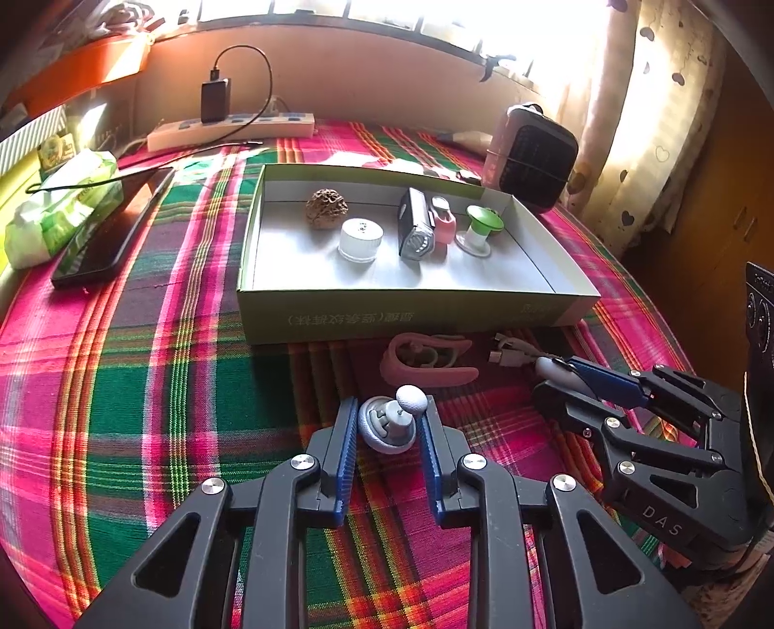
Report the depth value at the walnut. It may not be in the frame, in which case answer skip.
0.187 metres.
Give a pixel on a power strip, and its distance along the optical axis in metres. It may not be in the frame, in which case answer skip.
[228, 126], 0.293 metres
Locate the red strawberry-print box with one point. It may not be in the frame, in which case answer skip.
skip
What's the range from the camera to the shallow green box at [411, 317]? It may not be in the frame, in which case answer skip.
0.147 metres.
